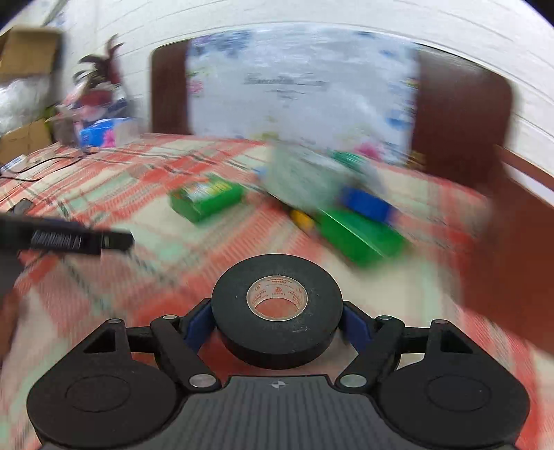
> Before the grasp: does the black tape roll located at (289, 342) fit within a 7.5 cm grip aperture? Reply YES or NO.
YES.
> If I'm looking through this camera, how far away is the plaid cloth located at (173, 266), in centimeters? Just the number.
18.7
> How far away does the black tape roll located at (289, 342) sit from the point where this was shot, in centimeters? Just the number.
9.5
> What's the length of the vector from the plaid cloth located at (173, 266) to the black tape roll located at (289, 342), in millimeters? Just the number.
128
